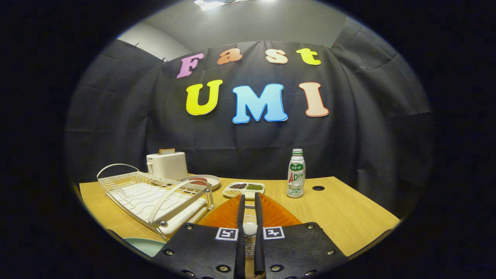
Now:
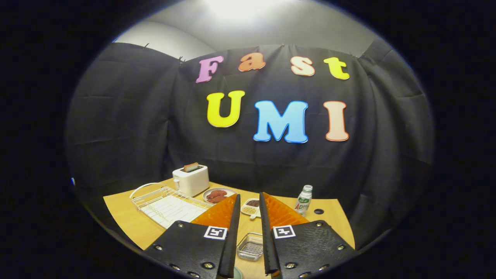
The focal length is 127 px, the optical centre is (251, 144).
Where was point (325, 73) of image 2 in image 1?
[298, 60]
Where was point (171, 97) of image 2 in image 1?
[152, 93]
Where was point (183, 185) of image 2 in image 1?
[157, 168]
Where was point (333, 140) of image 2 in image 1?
[314, 115]
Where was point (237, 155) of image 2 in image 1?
[217, 141]
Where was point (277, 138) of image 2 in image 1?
[257, 118]
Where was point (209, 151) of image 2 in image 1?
[187, 141]
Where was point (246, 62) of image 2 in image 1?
[224, 57]
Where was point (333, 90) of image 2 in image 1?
[307, 73]
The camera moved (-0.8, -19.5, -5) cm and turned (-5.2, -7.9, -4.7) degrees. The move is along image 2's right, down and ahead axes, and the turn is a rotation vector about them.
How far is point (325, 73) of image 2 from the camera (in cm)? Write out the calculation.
Same point in image 1: (298, 60)
Lens distortion: too large to triangulate
Depth ≈ 65.4 cm
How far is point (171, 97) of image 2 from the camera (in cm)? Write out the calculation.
Same point in image 1: (152, 93)
Lens distortion: too large to triangulate
Depth ≈ 94.8 cm
